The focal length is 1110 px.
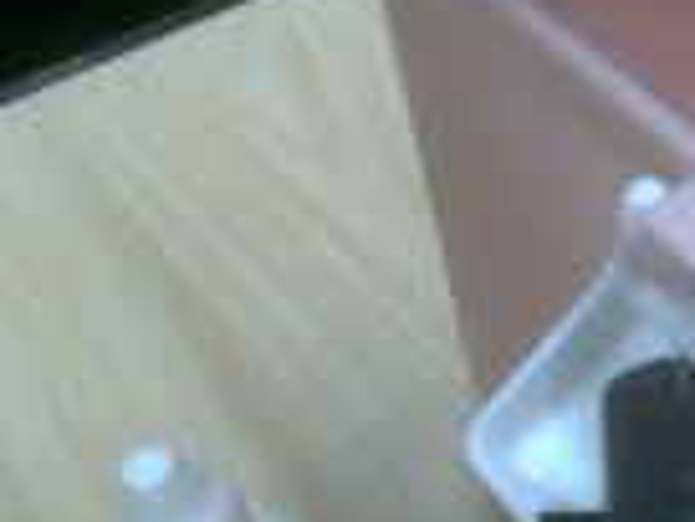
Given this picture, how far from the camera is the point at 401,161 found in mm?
308

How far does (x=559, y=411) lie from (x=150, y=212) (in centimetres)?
22.3

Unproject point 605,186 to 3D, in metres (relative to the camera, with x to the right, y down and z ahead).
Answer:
(0.027, -0.008, 0.114)

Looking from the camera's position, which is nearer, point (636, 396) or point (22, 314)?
point (636, 396)

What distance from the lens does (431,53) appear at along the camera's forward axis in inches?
6.09

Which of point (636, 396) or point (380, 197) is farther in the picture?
point (380, 197)

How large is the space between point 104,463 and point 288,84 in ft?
0.426

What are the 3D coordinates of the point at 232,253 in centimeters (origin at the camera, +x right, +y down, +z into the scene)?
(-2.7, -0.1, 29.6)

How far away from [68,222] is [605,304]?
0.238m

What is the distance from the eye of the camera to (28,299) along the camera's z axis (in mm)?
298

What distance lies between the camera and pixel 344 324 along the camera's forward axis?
0.271 m

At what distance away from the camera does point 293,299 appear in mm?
281

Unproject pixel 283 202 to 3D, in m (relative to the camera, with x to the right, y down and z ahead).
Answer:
(-0.015, -0.015, 0.305)

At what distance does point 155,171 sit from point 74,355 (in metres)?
0.063

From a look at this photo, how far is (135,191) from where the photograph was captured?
0.318 m

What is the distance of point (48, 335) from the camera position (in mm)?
288

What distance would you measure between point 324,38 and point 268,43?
17 millimetres

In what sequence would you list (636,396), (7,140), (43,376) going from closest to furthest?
1. (636,396)
2. (43,376)
3. (7,140)

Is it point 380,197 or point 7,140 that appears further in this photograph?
point 7,140

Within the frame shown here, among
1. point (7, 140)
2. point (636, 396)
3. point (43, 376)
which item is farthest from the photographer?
point (7, 140)

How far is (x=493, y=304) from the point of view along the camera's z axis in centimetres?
18.3

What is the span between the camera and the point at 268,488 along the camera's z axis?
0.244 m
